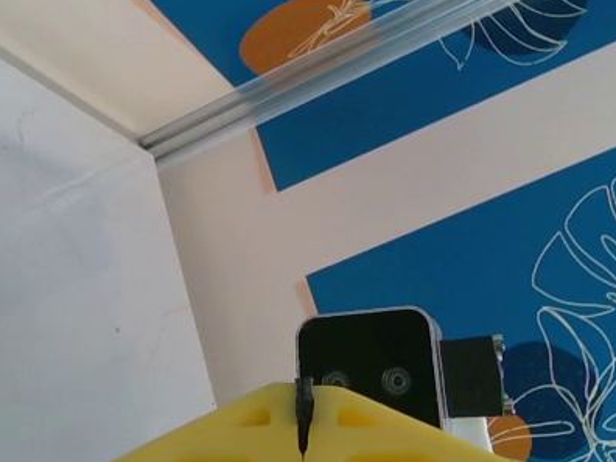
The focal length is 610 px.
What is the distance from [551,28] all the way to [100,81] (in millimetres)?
516

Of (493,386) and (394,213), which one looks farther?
(394,213)

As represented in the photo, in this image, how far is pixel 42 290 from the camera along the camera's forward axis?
46.8cm

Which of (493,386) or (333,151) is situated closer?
(493,386)

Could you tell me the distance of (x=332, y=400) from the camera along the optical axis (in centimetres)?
8.6

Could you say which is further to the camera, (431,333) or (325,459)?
(431,333)

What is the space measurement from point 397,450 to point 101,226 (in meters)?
0.552

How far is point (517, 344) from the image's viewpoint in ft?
2.078

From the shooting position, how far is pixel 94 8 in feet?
1.843

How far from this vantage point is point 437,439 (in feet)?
0.246

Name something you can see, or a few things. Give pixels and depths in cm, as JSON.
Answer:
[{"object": "key", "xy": [302, 411], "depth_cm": 8.2}]

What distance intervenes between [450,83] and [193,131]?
32.7 centimetres

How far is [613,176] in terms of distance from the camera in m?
0.640

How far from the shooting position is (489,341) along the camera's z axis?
0.613 ft

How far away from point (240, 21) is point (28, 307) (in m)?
0.372

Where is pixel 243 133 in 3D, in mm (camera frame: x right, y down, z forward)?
(-84, -128, 789)

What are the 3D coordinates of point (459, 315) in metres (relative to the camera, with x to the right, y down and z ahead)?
(0.160, 0.088, 0.657)

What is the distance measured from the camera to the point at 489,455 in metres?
0.071
